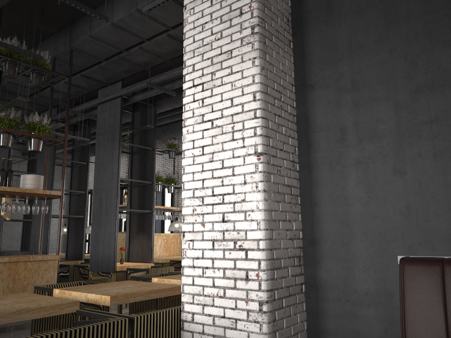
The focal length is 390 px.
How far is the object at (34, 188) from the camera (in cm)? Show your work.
Opposite edges: (22, 188), (42, 189)
Physical size ≈ 31.7 cm
Size in pixels = √((42 - 22)² + (189 - 188)²) = 20 px
Depth = focal length × physical size / size in pixels = 390 × 31.7 / 20 = 618.1 cm
